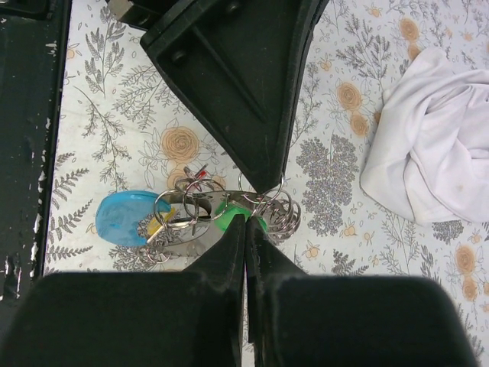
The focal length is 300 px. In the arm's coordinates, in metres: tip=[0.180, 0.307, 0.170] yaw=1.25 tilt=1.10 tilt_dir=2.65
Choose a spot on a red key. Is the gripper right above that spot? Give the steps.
Red key: pixel (201, 173)
Spot straight below the gripper: (194, 235)
Error right in the image ≈ 0.004 m
Error up in the image ≈ 0.062 m
Image right, in the arm's axes = (cos(yaw), sin(yaw)) = (cos(1.25), sin(1.25)) = (0.315, 0.949)
Image up, in the arm's axes = (-sin(yaw), cos(yaw)) = (-0.949, 0.315)
Move = error right × image right + error up × image up = 0.004 × (0.315, 0.949) + 0.062 × (-0.949, 0.315) = (-0.058, 0.023) m
Goal = tip + move = (0.180, 0.307) + (-0.058, 0.023) = (0.122, 0.330) m
Distance to move = √((-0.058)² + 0.023²) = 0.062 m
Lined up (within 0.02 m)? 0.062 ≥ 0.02, so no
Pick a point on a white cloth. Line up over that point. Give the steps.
White cloth: pixel (436, 154)
Spot straight below the gripper: (194, 235)
Error right in the image ≈ 0.313 m
Error up in the image ≈ 0.110 m
Image right, in the arm's axes = (cos(yaw), sin(yaw)) = (cos(1.25), sin(1.25)) = (0.315, 0.949)
Image up, in the arm's axes = (-sin(yaw), cos(yaw)) = (-0.949, 0.315)
Move = error right × image right + error up × image up = 0.313 × (0.315, 0.949) + 0.110 × (-0.949, 0.315) = (-0.006, 0.332) m
Goal = tip + move = (0.180, 0.307) + (-0.006, 0.332) = (0.174, 0.639) m
Distance to move = √((-0.006)² + 0.332²) = 0.332 m
Lined up before moving (within 0.02 m)? 0.332 ≥ 0.02, so no
